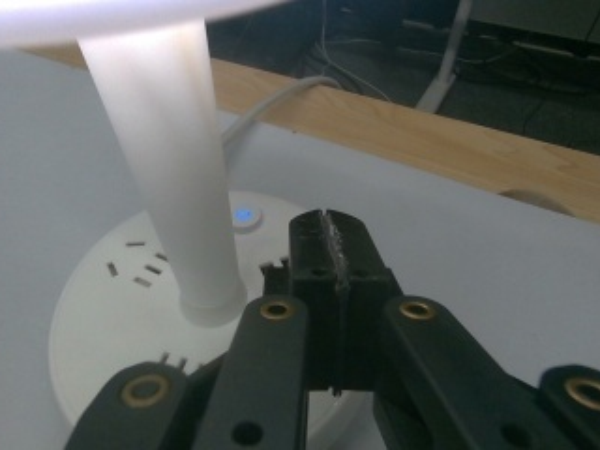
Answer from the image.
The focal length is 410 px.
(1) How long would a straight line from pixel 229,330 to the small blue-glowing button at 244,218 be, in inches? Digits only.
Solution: 2.0
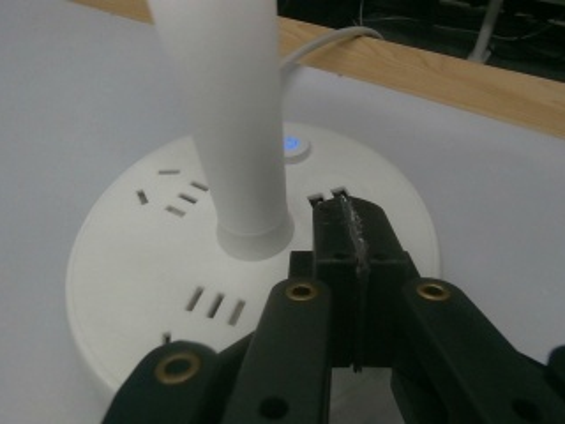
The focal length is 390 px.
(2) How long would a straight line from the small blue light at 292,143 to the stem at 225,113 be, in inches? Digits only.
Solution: 2.7
